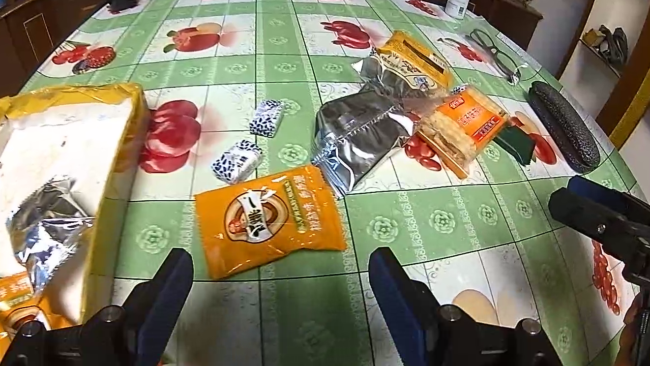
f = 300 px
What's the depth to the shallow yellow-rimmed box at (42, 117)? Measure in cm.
Approximately 23.0 cm
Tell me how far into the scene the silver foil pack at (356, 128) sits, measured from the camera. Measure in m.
Approximately 0.219 m
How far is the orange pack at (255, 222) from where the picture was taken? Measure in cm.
Approximately 18.3 cm
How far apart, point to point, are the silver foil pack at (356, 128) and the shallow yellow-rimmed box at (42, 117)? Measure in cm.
Approximately 29.5 cm
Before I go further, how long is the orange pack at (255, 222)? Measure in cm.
Approximately 8.7 cm
